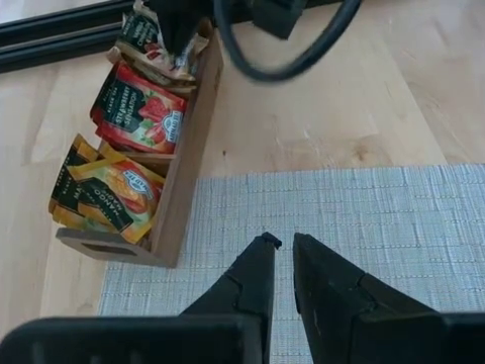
1. Nudging the wooden tray at (103, 246) so it sits nearer the image's vertical centre line means moving it which way, left or right?
A. right B. left
A
2. Should someone behind the camera, looking the same way, grab the red strawberry tea sachet at (137, 110) with their right or left hand to avoid reaching across their body?
A. left B. right
A
